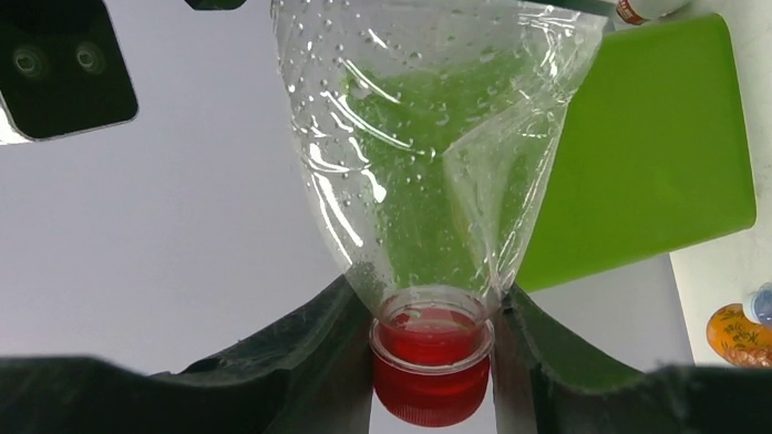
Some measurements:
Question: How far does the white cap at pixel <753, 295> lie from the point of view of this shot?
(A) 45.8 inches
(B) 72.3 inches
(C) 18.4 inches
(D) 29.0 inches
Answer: (C) 18.4 inches

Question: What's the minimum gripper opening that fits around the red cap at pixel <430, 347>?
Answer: 1.1 inches.

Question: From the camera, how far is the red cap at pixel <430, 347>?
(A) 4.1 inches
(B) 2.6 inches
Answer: (A) 4.1 inches

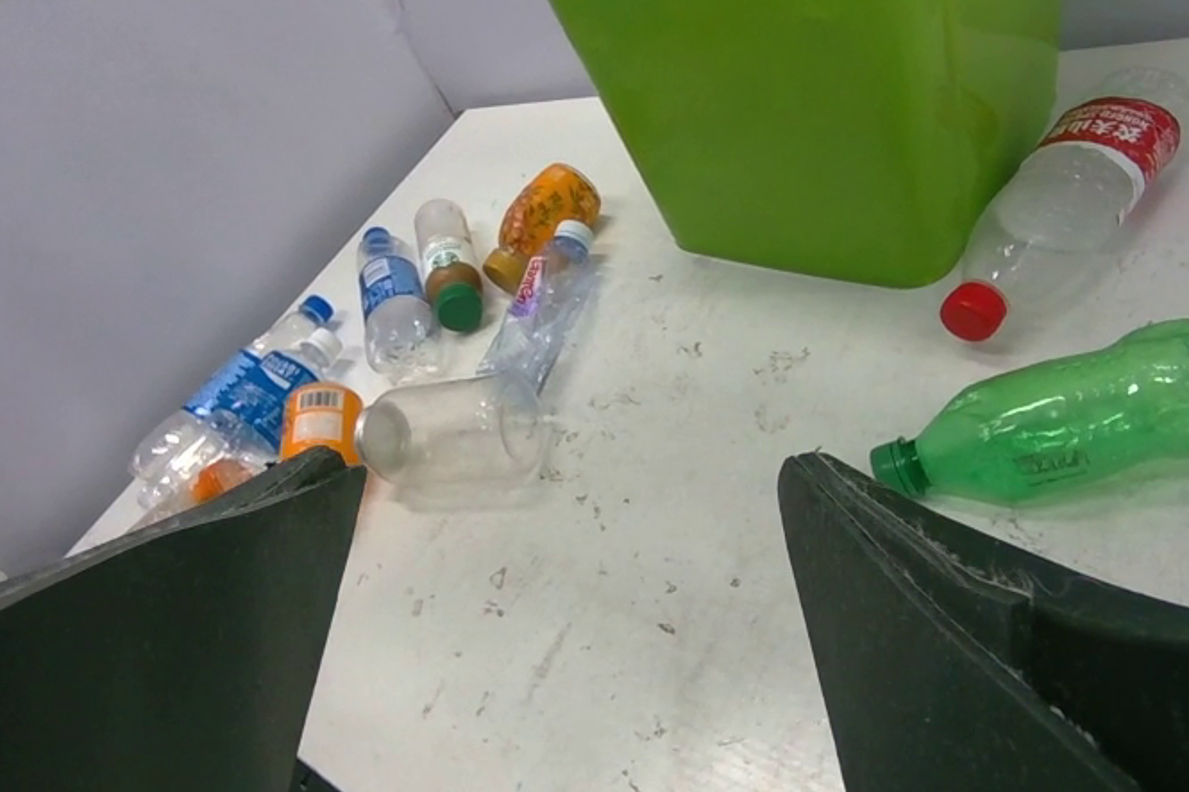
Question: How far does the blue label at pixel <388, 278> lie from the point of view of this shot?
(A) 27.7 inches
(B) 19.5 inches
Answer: (A) 27.7 inches

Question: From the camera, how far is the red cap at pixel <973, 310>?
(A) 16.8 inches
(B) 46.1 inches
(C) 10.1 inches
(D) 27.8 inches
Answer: (A) 16.8 inches

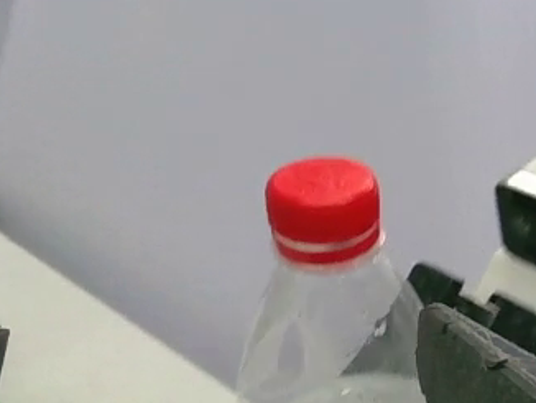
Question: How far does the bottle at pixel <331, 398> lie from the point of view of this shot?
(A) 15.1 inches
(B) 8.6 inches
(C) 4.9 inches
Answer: (B) 8.6 inches

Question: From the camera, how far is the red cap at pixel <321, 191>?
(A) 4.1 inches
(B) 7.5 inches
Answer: (B) 7.5 inches

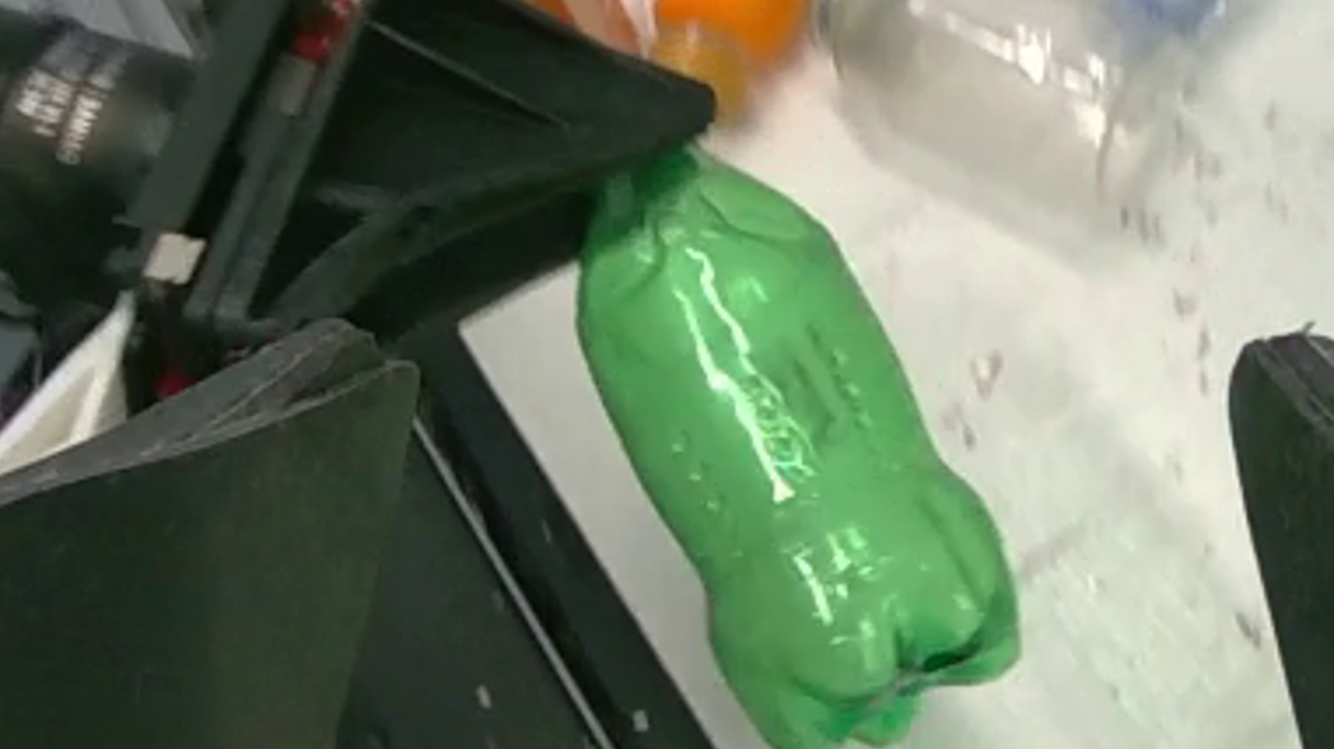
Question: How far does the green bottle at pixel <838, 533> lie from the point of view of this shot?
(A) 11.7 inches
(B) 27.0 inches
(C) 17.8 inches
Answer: (A) 11.7 inches

